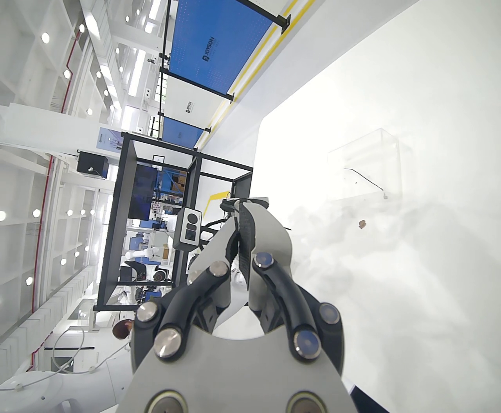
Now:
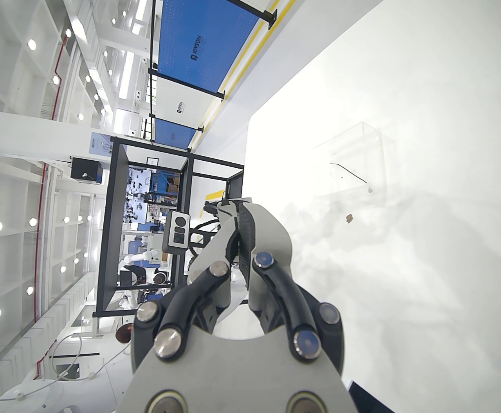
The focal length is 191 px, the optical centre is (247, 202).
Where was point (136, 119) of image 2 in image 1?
[144, 117]
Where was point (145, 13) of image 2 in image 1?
[158, 13]
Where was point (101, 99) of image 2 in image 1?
[110, 95]
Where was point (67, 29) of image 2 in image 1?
[81, 25]
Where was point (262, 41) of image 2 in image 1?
[275, 45]
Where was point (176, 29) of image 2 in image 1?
[189, 30]
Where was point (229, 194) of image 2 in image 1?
[235, 195]
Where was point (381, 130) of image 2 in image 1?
[398, 138]
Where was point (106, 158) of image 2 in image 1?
[113, 153]
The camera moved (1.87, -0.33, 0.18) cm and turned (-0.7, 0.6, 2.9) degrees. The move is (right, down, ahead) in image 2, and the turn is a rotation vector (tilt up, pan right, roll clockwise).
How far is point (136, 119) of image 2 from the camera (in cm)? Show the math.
In image 1: (144, 117)
Lens distortion: small
With the camera's turn undone = (144, 117) rotated by (0.7, -0.6, -2.9) degrees = (137, 119)
Disparity in x = 137 - 136 = 1 px, too small to triangulate
Depth: about 431.5 cm
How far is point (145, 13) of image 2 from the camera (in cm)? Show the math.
In image 1: (158, 13)
Lens distortion: too large to triangulate
Depth: about 376.5 cm
